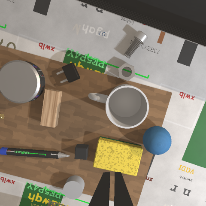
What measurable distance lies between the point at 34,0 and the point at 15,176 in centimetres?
38.3

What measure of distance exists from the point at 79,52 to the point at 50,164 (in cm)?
25.4

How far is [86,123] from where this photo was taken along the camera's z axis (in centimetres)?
42.5

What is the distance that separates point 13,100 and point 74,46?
16.3 cm

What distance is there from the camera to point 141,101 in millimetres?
396

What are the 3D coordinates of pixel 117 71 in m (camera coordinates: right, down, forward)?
(0.031, -0.066, 0.409)

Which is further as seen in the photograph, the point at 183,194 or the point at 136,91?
the point at 183,194

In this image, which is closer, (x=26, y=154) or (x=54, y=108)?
(x=54, y=108)

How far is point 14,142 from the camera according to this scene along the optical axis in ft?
1.46

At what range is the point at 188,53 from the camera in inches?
15.44

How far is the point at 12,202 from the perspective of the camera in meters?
0.47

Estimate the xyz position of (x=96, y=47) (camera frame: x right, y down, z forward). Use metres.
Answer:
(-0.014, -0.116, 0.406)

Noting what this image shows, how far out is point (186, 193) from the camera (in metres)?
0.43

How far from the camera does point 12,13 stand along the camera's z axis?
0.41 metres

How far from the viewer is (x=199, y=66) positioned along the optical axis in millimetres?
394

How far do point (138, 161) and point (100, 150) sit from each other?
0.08 metres
